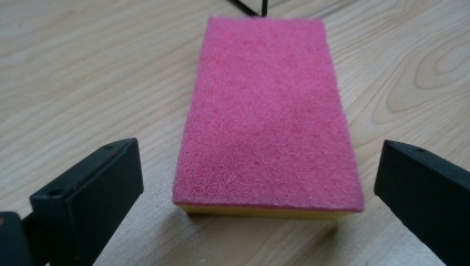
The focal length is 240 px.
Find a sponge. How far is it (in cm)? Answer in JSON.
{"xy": [266, 162], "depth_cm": 9.4}
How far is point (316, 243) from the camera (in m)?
0.104
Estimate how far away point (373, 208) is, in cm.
11.1
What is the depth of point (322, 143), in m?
0.099
